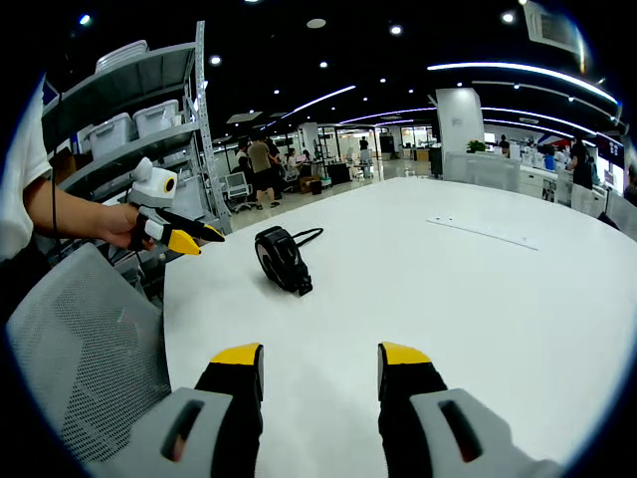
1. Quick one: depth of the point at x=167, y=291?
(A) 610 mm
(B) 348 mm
B
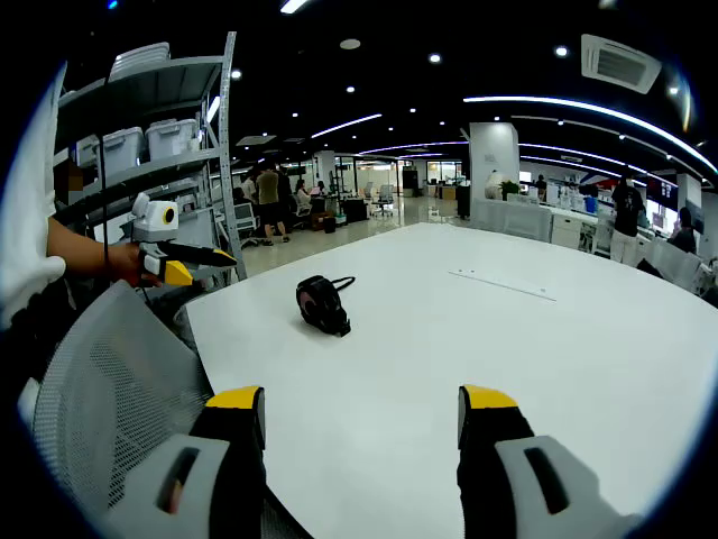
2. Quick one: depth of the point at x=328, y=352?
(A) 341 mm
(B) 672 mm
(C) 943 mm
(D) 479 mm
A
